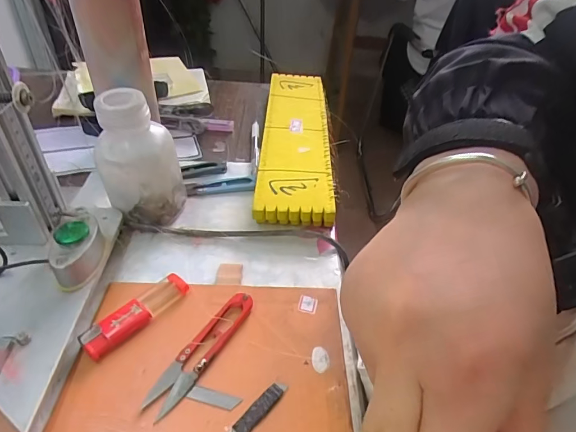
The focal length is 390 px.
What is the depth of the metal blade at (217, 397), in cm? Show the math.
Edge pixels: (189, 391), (237, 405)
Physical size ~ 3.3 cm
Apparent size = sqrt((237 - 189)**2 + (405 - 391)**2) = 50 px
Depth = focal length * physical size / apparent size = 390 * 3.3 / 50 = 25.7 cm
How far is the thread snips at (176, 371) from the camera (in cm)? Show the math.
Edge pixels: (252, 298), (154, 421)
Physical size ~ 11.1 cm
Apparent size = sqrt((252 - 154)**2 + (421 - 298)**2) = 157 px
Depth = focal length * physical size / apparent size = 390 * 11.1 / 157 = 27.6 cm
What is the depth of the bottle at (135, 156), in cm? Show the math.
Edge pixels: (119, 87), (153, 225)
Physical size ~ 12.8 cm
Apparent size = sqrt((153 - 119)**2 + (225 - 87)**2) = 142 px
Depth = focal length * physical size / apparent size = 390 * 12.8 / 142 = 35.2 cm
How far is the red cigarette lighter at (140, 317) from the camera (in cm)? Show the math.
Edge pixels: (84, 350), (184, 280)
Physical size ~ 9.1 cm
Apparent size = sqrt((184 - 84)**2 + (350 - 280)**2) = 122 px
Depth = focal length * physical size / apparent size = 390 * 9.1 / 122 = 29.1 cm
